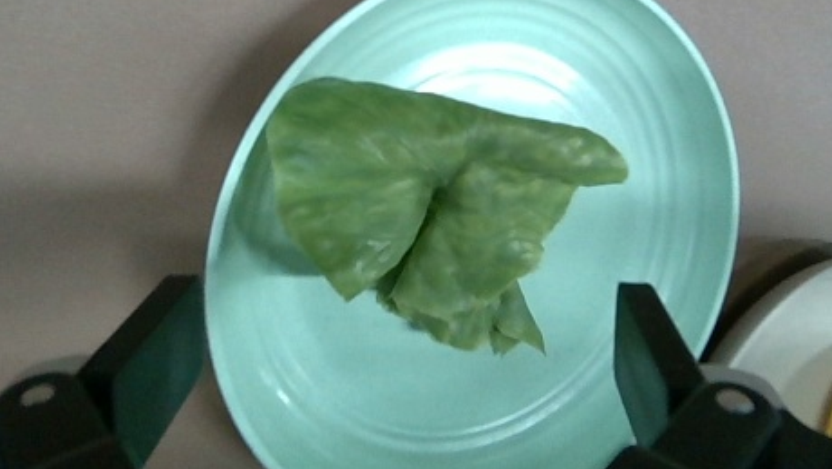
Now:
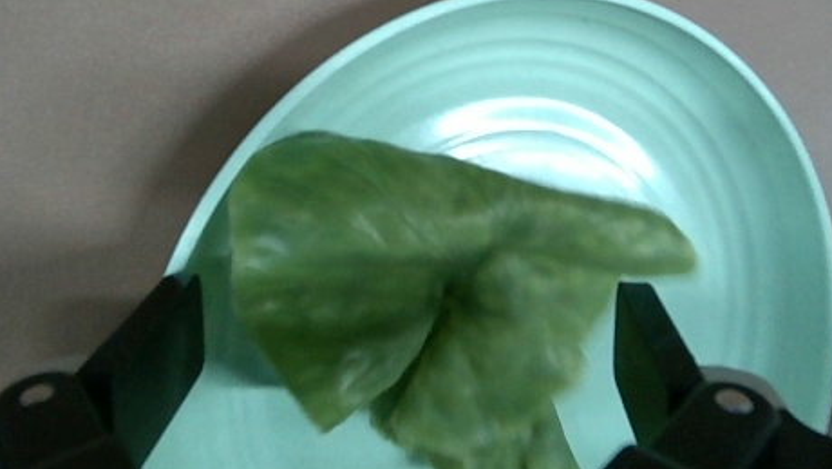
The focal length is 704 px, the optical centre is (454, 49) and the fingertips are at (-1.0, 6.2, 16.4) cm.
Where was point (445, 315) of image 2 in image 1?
[432, 212]
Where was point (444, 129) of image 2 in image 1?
[425, 70]
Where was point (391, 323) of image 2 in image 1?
[392, 220]
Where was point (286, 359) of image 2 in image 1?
[316, 248]
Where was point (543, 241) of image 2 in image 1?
[506, 155]
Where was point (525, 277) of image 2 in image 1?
[493, 184]
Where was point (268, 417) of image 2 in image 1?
[298, 297]
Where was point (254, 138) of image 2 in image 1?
[281, 86]
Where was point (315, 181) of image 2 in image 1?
[331, 116]
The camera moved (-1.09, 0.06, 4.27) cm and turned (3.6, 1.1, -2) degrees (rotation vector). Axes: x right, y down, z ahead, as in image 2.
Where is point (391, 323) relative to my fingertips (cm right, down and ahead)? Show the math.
In image 1: (392, 220)
Lens distortion: small
Without the rotation = (392, 220) rotated by (-3.6, -1.1, 2) degrees = (370, 265)
Shift in y = 265 - 323 = -58 px
Pixels from centre = 265 - 49 = 216 px
Depth = (focal length × move down - pixels from centre × move ahead) / shift = (704 × 0.06 - 216 × 4.27) / (-58) = (42.24 - 922.32) / (-58) = -880.08 / (-58) = 15.2 cm
Right of the camera = (x - centre x) × depth / focal length = (391 - 454) × 15.2 / 704 = -1.4 cm
Down from the camera = (y - centre y) × depth / focal length = (323 - 49) × 15.2 / 704 = 5.9 cm
From the fingertips = (right, down, depth) - fingertips = (-1.4, 5.9, 15.2) - (-1.0, 6.2, 16.4) = (-0.4, -0.3, -1.2) cm
Between the fingers? yes
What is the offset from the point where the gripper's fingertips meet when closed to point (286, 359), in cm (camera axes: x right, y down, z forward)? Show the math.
In image 1: (316, 248)
Lens distortion: small
Without the rotation = (316, 248) rotated by (-3.6, -1.1, 2) degrees = (291, 292)
Shift in y = 292 - 359 = -67 px
Pixels from centre = 292 - 49 = 243 px
Depth = (focal length × move down - pixels from centre × move ahead) / shift = (704 × 0.06 - 243 × 4.27) / (-67) = (42.24 - 1037.61) / (-67) = -995.37 / (-67) = 14.9 cm
Right of the camera = (x - centre x) × depth / focal length = (286 - 454) × 14.9 / 704 = -3.6 cm
Down from the camera = (y - centre y) × depth / focal length = (359 - 49) × 14.9 / 704 = 6.6 cm
From the fingertips = (right, down, depth) - fingertips = (-3.6, 6.6, 14.9) - (-1.0, 6.2, 16.4) = (-2.6, 0.4, -1.5) cm
Between the fingers? maybe
